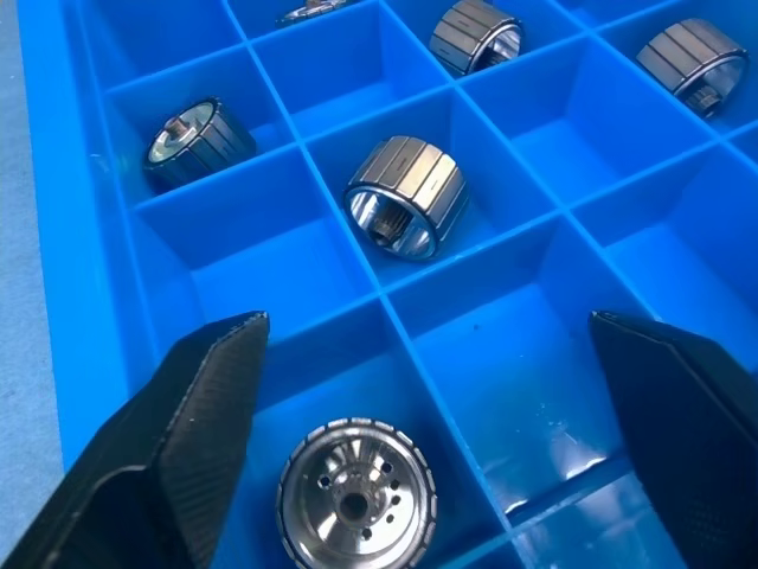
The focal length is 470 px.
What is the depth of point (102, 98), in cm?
14.8
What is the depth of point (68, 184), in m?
0.11
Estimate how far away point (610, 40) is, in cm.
15.9
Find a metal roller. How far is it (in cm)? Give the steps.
Position in the image: (406, 196)
Edge pixels: (376, 244), (437, 148)
Span in the image = √((437 - 376)² + (244 - 148)²) = 114 px
Physical span ≈ 3.4 cm
Depth = focal length · physical span / span in the image = 470 · 3.4 / 114 = 14.0 cm
